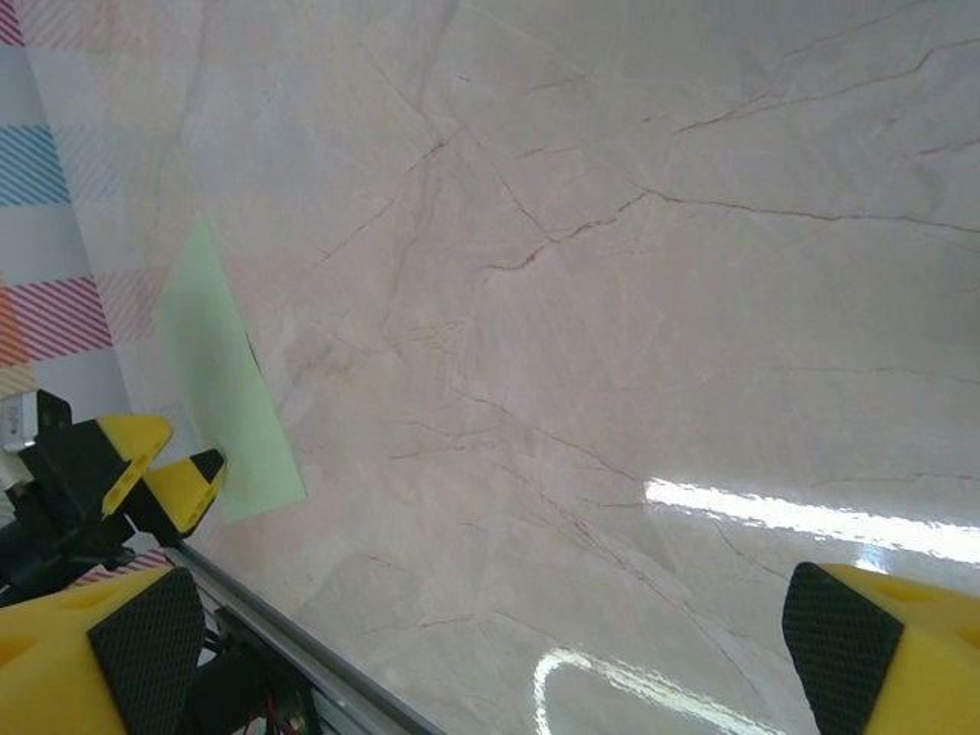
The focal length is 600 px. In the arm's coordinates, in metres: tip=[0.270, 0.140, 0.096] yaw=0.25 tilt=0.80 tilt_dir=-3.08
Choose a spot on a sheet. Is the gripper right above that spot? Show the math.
Sheet: at (222, 368)
Spot straight below the gripper: (742, 425)
Offset right in the image: about -0.366 m
Offset up in the image: about -0.068 m, after correcting for the viewing angle (in raw pixels, the point is above the landing spot)
Image right, in the arm's axes = (cos(yaw), sin(yaw)) = (cos(0.25), sin(0.25)) = (0.969, 0.247)
Image up, in the arm's axes = (-sin(yaw), cos(yaw)) = (-0.247, 0.969)
Move = offset right * image right + offset up * image up = -0.366 * (0.969, 0.247) + (-0.068) * (-0.247, 0.969) = (-0.338, -0.156) m
New position = tip + move = (0.270, 0.140) + (-0.338, -0.156) = (-0.068, -0.016) m
Length of the move = sqrt((-0.338)^2 + (-0.156)^2) = 0.372 m
Lined up (within 0.02 m)? 0.372 >= 0.02, so no
